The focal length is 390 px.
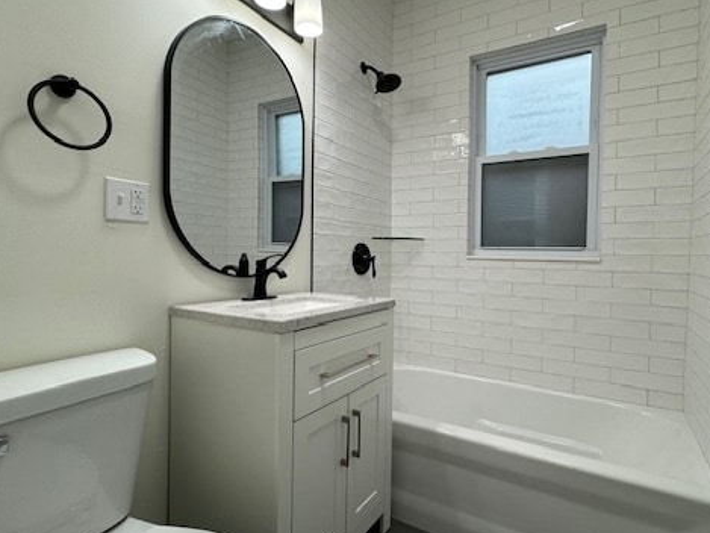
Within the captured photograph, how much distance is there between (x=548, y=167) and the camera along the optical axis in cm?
209

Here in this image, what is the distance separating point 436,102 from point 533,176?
2.42ft

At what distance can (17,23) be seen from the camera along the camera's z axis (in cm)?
98

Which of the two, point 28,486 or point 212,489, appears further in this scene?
point 212,489

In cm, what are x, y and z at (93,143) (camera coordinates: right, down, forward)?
(-71, -34, 112)

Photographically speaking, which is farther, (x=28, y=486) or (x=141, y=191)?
(x=141, y=191)

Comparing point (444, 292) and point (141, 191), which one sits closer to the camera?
point (141, 191)

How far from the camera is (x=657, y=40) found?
1706 mm

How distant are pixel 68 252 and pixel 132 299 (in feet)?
0.69

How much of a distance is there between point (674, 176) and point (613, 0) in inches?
35.8

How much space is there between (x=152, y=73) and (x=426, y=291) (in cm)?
175

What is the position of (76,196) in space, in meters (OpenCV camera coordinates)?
(-0.73, -0.19, 1.10)

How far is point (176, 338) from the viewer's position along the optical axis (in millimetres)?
1301

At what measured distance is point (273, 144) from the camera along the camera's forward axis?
170 centimetres

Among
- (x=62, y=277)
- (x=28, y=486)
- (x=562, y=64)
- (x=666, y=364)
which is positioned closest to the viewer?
(x=28, y=486)

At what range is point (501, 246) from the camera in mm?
2242

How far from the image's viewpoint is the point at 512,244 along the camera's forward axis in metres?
2.21

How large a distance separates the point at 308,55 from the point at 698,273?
1.96 metres

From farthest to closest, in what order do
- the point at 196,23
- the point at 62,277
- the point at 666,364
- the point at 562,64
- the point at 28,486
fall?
the point at 562,64 > the point at 666,364 > the point at 196,23 > the point at 62,277 > the point at 28,486

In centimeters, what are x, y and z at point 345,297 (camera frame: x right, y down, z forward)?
(-3, 14, 177)

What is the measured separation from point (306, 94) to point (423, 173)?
0.89 metres

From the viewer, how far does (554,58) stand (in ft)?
6.73

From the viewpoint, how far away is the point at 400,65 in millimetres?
2487
